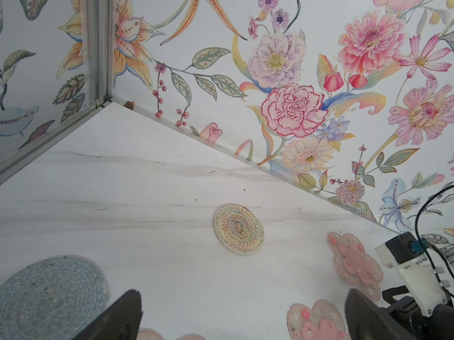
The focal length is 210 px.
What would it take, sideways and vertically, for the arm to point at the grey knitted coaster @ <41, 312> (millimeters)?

215 mm left, then 130 mm down

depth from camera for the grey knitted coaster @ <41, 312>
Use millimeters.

226 mm

